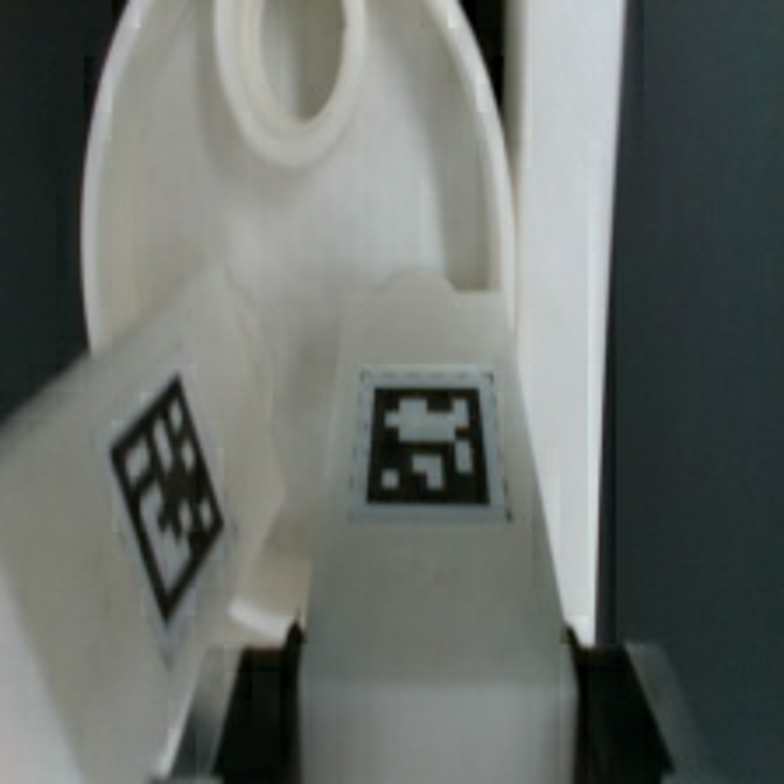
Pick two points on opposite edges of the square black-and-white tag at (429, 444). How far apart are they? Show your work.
True size: about 2.3 cm
Edge pixels: (355, 444), (498, 444)
Size in the image = 498 - 355 = 143 px
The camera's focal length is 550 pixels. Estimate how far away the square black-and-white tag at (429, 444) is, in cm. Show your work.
Distance = focal length * true size / size in the image = 550 * 2.3 / 143 = 8.8 cm
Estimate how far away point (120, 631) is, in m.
0.09
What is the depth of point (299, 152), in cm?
13.2
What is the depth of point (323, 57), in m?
0.14
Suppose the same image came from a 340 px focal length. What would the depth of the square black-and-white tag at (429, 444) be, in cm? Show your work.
Distance = focal length * true size / size in the image = 340 * 2.3 / 143 = 5.5 cm
